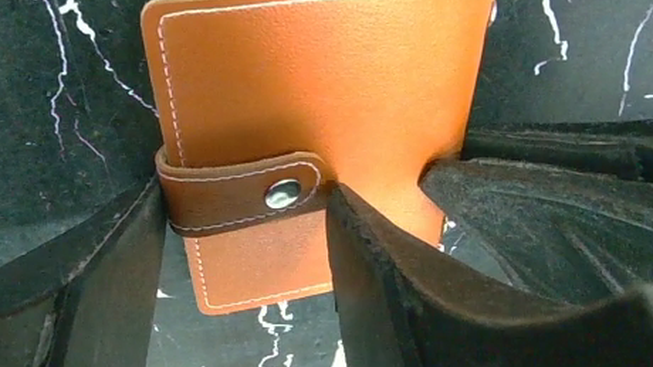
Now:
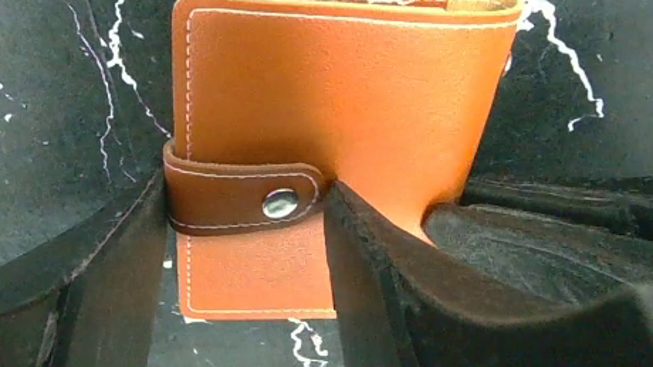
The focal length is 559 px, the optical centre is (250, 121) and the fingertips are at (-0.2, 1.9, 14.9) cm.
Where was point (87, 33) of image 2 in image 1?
out of view
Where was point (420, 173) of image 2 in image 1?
[417, 135]
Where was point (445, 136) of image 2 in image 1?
[438, 95]
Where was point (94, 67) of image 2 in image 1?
[44, 13]
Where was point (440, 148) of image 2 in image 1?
[435, 107]
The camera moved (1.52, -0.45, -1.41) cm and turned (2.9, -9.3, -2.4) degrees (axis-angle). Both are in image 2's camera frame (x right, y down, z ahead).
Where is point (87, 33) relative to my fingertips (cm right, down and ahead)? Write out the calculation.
Match in image 1: out of view, so can't triangulate
Depth by eye ≈ 13.0 cm
Right of the camera = (x - centre x) * depth / focal length = (87 - 250) * 13.0 / 559 = -3.8 cm
Down from the camera = (y - centre y) * depth / focal length = (33 - 121) * 13.0 / 559 = -2.0 cm
From the fingertips = (right, down, depth) - fingertips = (-3.8, -2.0, 13.0) - (-0.2, 1.9, 14.9) = (-3.6, -3.9, -1.9) cm
Between the fingers? no
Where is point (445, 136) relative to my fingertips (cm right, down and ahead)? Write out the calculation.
Match in image 1: (438, 95)
Lens distortion: small
With the camera's turn undone = (438, 95) rotated by (-2.9, 9.3, 2.4) degrees = (546, 133)
Parallax in x = 546 - 445 = 101 px
Pixels from centre = 546 - 250 = 296 px
Depth = (focal length * move right - pixels from centre * move ahead) / parallax = (559 * 1.52 - 296 * (-1.41)) / 101 = (849.68 - (-417.36)) / 101 = 1267.04 / 101 = 12.5 cm
Right of the camera = (x - centre x) * depth / focal length = (445 - 250) * 12.5 / 559 = 4.4 cm
Down from the camera = (y - centre y) * depth / focal length = (136 - 121) * 12.5 / 559 = 0.3 cm
From the fingertips = (right, down, depth) - fingertips = (4.4, 0.3, 12.5) - (-0.2, 1.9, 14.9) = (4.6, -1.6, -2.4) cm
Between the fingers? no
